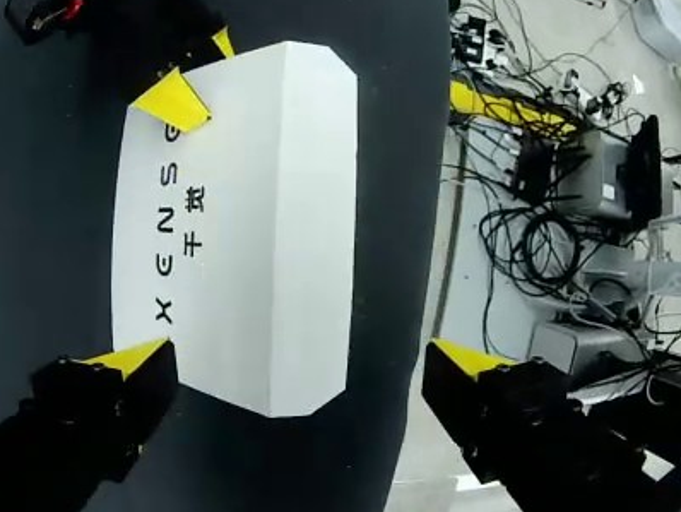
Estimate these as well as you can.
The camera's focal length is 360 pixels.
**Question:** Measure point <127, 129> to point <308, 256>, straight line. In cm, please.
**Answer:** 16.9 cm

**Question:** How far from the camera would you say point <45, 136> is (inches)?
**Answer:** 9.3 in

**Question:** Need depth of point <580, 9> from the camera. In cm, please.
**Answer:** 112.0 cm

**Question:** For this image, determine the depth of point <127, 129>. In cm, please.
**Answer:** 21.4 cm

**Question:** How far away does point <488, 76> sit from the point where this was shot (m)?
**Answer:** 1.050 m

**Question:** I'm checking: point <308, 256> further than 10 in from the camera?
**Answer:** nope

